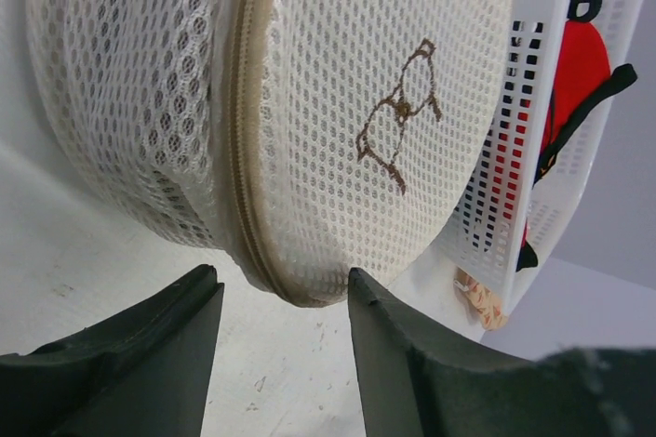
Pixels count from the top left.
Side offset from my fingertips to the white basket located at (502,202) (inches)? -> About 7.2 in right.
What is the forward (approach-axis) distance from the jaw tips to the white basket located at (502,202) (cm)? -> Approx. 16.0 cm.
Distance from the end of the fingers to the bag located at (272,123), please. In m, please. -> Roughly 0.066 m.
